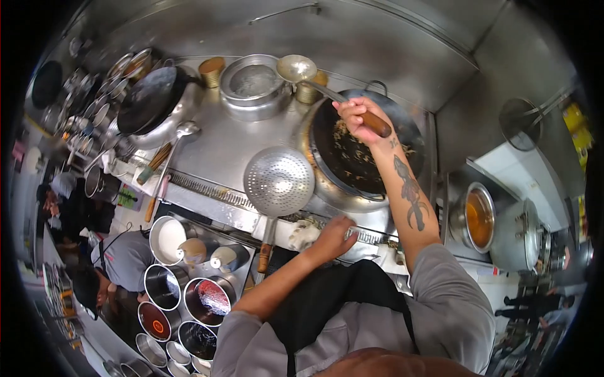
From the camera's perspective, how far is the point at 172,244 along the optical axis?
55.3cm

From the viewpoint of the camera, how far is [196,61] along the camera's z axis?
860mm

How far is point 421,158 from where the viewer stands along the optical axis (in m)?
0.673

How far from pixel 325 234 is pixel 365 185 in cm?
29.8

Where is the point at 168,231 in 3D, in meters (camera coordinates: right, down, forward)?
(-0.500, 0.145, 0.574)

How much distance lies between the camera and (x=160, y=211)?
1.365m

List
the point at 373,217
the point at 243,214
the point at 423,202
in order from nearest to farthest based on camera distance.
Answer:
the point at 423,202
the point at 243,214
the point at 373,217

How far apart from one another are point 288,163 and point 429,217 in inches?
21.82

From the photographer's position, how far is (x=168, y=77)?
74.7 centimetres

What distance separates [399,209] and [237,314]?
400 millimetres

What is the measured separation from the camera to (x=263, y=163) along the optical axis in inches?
29.00

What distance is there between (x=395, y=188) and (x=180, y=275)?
0.798 m

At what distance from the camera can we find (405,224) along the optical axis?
0.351m

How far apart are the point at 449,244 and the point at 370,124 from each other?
69.5 centimetres

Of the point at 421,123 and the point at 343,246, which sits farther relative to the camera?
the point at 421,123

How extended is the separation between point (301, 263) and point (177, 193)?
59.6cm

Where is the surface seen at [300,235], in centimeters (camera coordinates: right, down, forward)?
(-1.1, 14.6, 63.3)

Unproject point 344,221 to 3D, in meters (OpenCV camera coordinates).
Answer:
(0.102, 0.075, 0.479)

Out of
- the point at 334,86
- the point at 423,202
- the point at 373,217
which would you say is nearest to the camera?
the point at 423,202

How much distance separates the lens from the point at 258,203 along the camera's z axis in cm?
67.0

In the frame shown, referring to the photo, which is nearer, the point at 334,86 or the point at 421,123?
the point at 421,123

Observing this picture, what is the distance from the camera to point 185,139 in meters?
0.810
